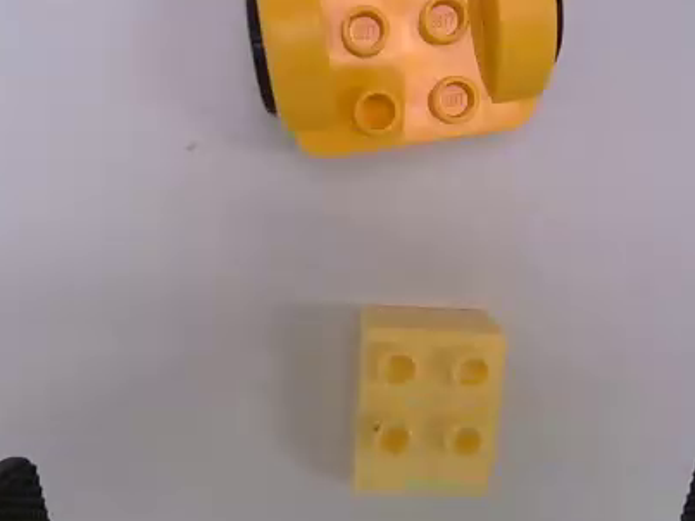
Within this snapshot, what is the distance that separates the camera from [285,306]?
16.4cm

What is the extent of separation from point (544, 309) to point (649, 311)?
2.7cm

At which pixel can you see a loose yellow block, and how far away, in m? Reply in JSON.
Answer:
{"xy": [428, 401], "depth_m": 0.148}

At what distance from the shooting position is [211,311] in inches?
6.45

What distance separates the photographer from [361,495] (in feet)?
0.573

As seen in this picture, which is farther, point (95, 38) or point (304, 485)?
point (304, 485)

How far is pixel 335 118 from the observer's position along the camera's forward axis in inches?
5.26

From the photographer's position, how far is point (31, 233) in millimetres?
159

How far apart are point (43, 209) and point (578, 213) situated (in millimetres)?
127

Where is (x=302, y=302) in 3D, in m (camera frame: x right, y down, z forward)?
(-0.011, 0.010, 0.164)

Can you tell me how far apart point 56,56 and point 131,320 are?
0.063 meters

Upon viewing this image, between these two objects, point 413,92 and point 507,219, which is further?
point 507,219

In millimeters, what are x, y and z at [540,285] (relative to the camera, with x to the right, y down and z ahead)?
(48, 6, 165)

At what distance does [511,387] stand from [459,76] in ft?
0.265

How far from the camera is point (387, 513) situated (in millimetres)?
176

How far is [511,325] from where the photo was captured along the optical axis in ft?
0.548

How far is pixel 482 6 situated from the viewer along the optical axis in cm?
12.8
